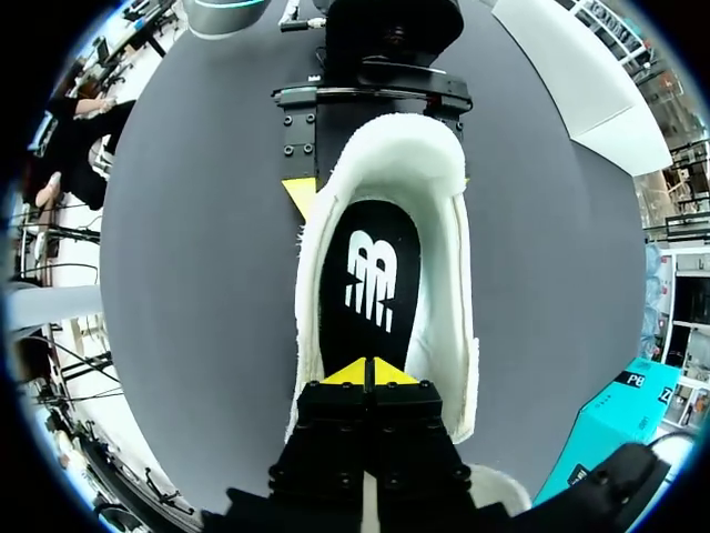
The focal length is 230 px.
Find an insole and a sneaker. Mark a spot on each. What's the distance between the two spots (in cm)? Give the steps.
Insole: pixel (373, 261), depth ≈ 13.8 cm
Sneaker: pixel (383, 283), depth ≈ 14.0 cm
Offset in the image plane ≈ 1.5 cm
Depth offset = 14.0 - 13.8 = 0.2 cm
Straight-line distance = sqrt(offset in the image plane^2 + depth offset^2) = sqrt(1.5^2 + 0.2^2) = 1.5 cm
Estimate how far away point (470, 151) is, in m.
0.185
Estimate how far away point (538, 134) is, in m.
0.193
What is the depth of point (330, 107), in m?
0.174
